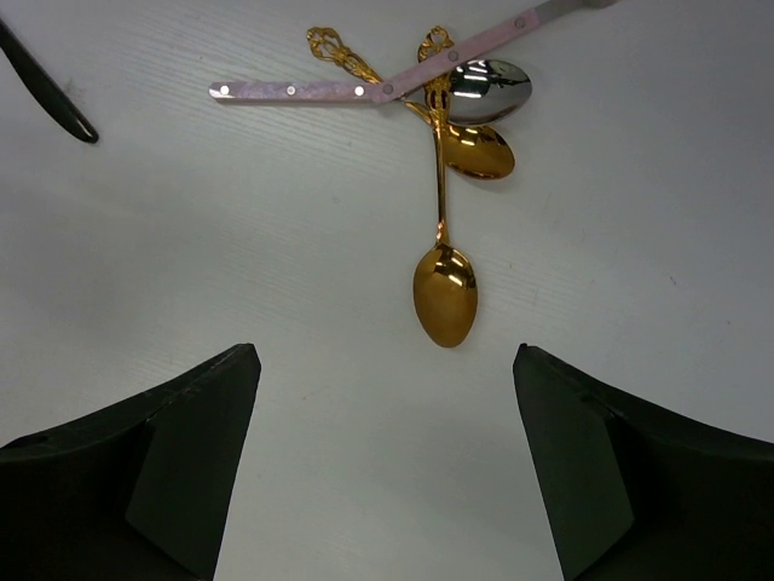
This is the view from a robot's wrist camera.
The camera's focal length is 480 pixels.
* **gripper lateral delta to the gold spoon @ (479, 154):** 5.9 centimeters to the right.
* **fingertips → the black knife:** 33.7 centimeters.
* **fingertips to the gold spoon @ (479, 154) along approach axis:** 17.8 centimeters.
